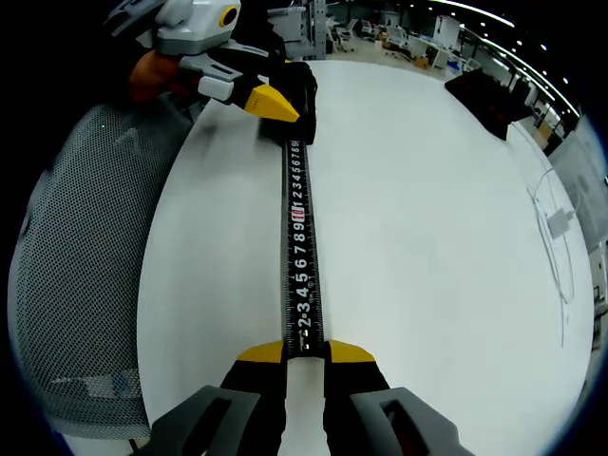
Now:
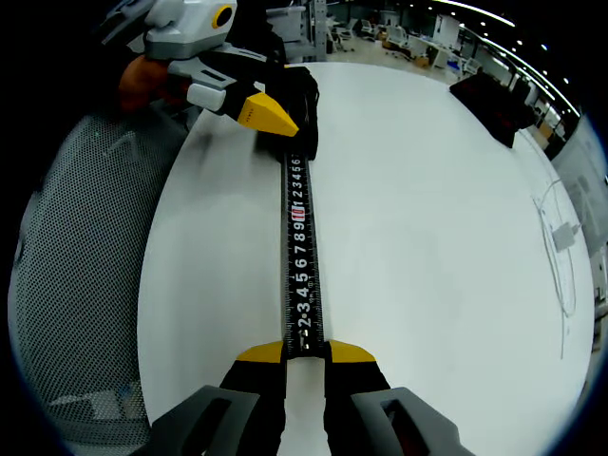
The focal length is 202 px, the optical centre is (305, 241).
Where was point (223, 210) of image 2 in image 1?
[226, 192]
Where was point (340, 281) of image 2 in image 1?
[337, 256]
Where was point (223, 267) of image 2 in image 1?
[224, 243]
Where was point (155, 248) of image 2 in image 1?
[158, 229]
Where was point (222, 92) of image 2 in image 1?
[231, 84]
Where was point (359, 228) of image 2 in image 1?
[355, 207]
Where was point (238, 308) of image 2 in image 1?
[238, 282]
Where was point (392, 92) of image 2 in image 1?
[389, 89]
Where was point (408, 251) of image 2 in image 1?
[403, 230]
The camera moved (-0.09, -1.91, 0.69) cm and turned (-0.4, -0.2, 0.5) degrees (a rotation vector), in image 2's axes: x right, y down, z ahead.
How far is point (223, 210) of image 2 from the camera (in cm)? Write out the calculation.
In image 1: (226, 192)
Lens distortion: too large to triangulate
Estimated depth ≈ 16.8 cm
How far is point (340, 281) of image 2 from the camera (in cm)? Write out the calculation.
In image 1: (337, 256)
Lens distortion: small
Corrected for the turn = (337, 256) rotated by (0.4, 0.2, -0.5) degrees = (338, 254)
Shift in y = 254 − 281 = -27 px
Pixels from centre = 254 − 241 = 13 px
Depth = (focal length × move down − pixels from centre × move ahead) ÷ shift = (202 × (-1.91) − 13 × 0.69) ÷ (-27) = (-385.82 − 8.97) ÷ (-27) = -394.79 ÷ (-27) = 14.6 cm
